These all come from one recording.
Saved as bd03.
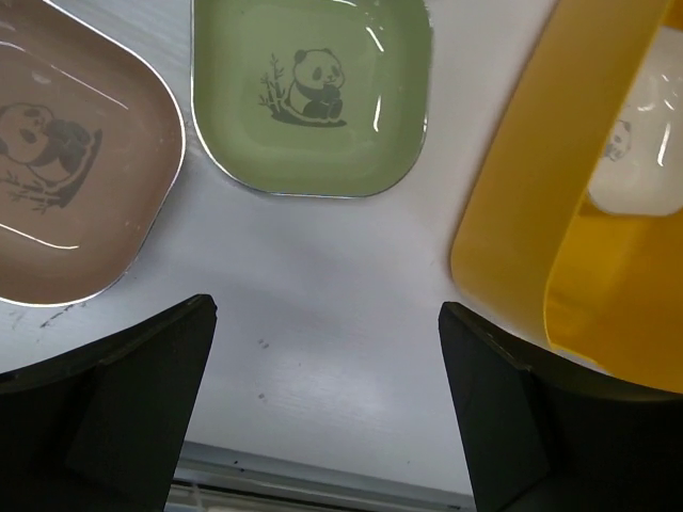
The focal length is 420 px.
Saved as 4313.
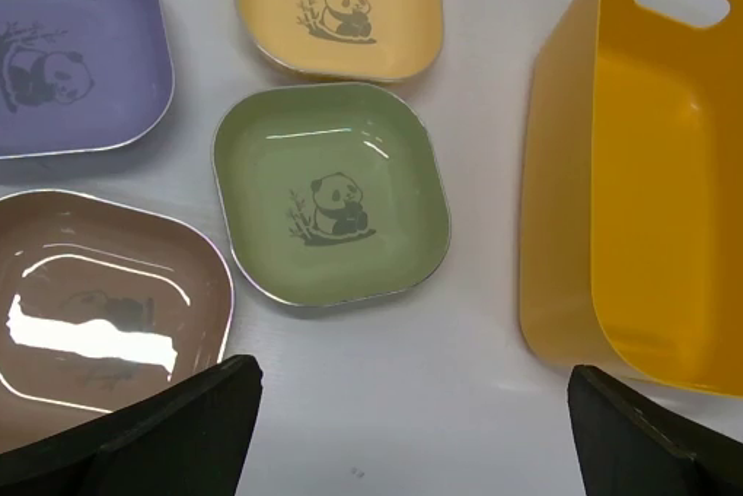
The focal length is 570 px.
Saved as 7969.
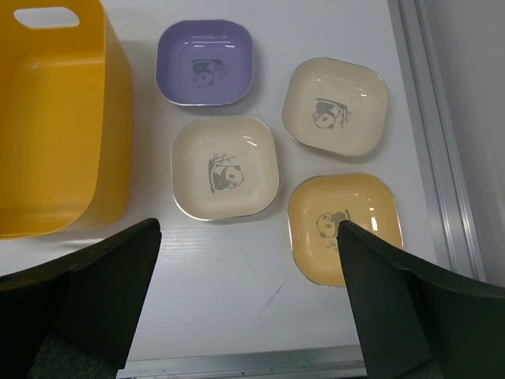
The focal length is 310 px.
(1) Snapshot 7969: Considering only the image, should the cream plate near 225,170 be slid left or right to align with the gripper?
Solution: right
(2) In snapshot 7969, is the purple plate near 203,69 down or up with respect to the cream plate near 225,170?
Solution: up
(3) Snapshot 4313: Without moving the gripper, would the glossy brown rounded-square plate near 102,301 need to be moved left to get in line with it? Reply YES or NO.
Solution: NO
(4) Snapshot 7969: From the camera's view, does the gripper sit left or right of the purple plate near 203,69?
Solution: right
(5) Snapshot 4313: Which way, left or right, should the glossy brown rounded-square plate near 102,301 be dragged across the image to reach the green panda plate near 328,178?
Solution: right
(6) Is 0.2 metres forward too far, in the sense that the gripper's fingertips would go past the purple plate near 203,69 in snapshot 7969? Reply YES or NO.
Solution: NO
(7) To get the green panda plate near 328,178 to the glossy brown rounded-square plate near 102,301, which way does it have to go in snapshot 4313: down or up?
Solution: down
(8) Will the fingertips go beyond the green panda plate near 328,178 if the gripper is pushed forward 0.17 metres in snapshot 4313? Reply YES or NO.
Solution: NO
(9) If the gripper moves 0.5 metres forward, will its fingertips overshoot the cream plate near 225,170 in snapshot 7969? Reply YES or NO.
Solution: YES
